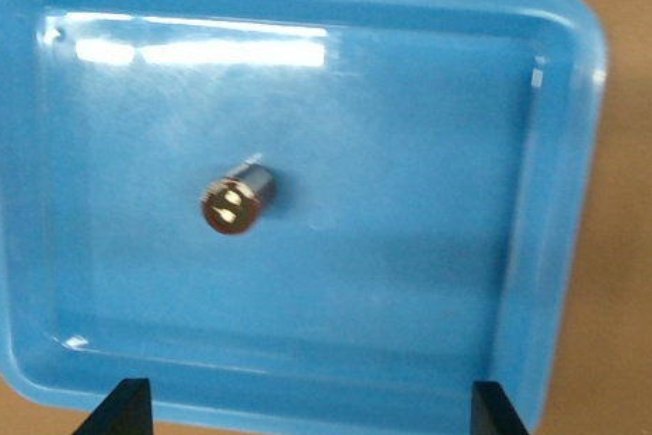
> Edge to edge, how wide is the capacitor, in inches?
around 1.1 inches
> Of the capacitor and the tray, which one is farther from the camera?
the tray
> What's the straight distance from the tray at (453, 284) over to the capacitor at (239, 197), in inches?
around 5.5 inches
